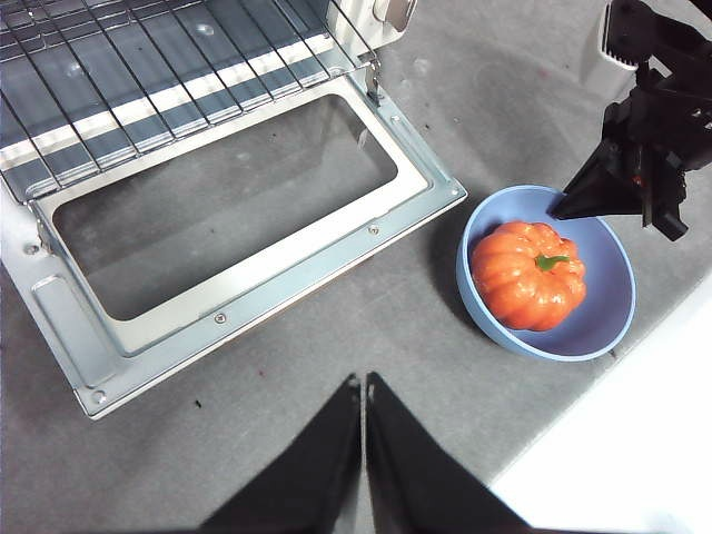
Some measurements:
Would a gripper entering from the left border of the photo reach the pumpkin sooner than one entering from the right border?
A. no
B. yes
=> A
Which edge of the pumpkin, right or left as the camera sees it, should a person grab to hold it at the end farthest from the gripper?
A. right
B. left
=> A
